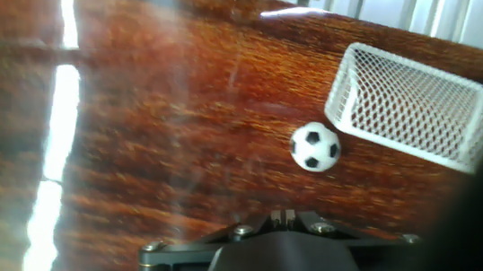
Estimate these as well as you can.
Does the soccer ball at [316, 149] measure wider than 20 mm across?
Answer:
yes
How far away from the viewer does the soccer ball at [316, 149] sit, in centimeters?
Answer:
Close to 28 cm.
